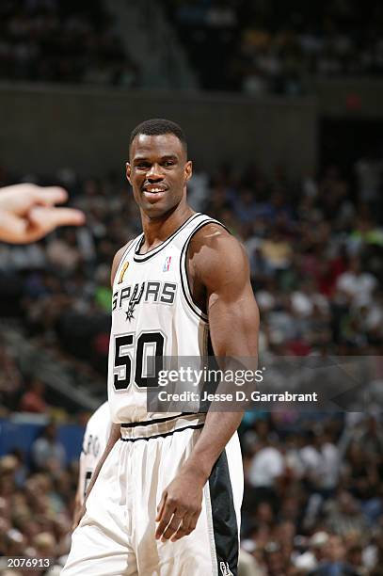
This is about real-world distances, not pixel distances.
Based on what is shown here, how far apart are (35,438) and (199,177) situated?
11.4 m

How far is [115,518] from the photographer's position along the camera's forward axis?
6.40 meters

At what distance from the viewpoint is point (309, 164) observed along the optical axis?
32.6m

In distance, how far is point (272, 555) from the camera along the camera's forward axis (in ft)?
49.2

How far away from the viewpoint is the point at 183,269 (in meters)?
6.59

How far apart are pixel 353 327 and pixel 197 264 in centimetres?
1763

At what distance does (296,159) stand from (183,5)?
143 inches

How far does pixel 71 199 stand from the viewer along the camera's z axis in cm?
2692

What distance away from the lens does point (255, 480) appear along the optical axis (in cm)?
1935

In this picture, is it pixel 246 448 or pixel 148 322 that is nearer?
pixel 148 322

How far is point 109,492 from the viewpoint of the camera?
6.55 m

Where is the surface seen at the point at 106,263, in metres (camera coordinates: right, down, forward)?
(-1.07, -0.32, 23.94)

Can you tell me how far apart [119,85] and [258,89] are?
2752 millimetres

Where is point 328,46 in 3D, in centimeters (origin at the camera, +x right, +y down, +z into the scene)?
(246, -432, 3374)

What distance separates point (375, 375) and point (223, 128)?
22.0m

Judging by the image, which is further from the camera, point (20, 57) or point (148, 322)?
point (20, 57)

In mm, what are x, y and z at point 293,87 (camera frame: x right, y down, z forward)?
(1747, -3453, 32429)

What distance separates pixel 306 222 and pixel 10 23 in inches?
232

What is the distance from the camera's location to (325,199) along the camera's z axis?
30.6 meters

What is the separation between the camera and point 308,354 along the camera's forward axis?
22.3 m

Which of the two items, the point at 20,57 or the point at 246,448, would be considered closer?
the point at 246,448

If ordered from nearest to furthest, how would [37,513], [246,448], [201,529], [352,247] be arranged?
1. [201,529]
2. [37,513]
3. [246,448]
4. [352,247]

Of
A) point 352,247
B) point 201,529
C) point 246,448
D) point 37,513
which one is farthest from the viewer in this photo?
point 352,247
